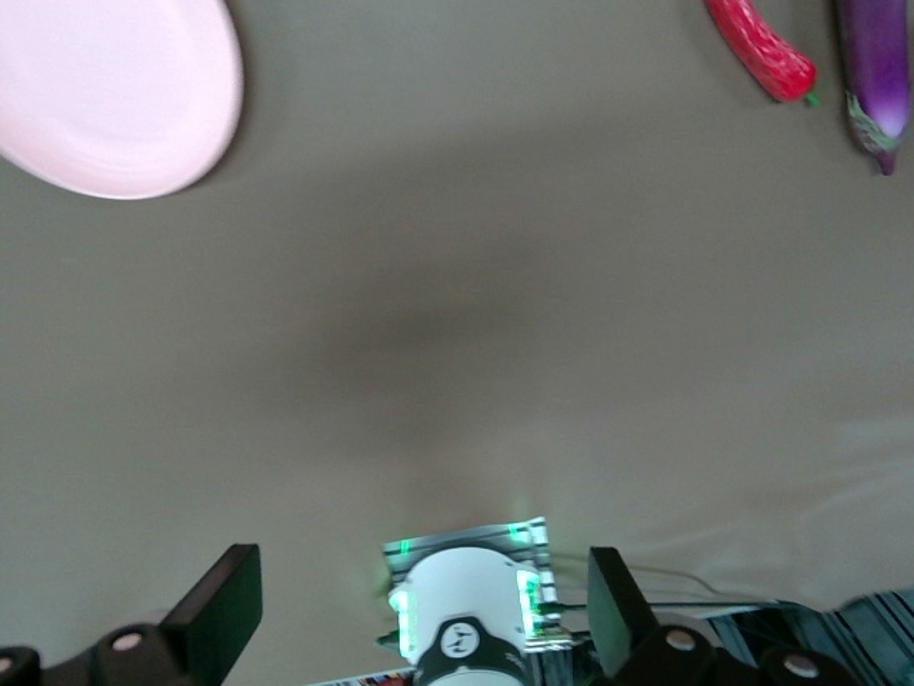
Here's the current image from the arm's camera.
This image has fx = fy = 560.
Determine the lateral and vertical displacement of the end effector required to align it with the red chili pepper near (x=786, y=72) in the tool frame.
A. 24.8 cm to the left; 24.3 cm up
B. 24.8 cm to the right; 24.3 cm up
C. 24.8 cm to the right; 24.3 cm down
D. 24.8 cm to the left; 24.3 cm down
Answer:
B
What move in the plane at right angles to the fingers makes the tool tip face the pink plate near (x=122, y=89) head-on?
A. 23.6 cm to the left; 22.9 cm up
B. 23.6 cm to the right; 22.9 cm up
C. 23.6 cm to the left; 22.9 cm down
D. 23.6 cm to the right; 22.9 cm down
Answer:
A
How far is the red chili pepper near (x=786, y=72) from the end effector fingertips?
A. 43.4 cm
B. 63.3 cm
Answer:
A
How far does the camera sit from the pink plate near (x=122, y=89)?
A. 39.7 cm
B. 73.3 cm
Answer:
A
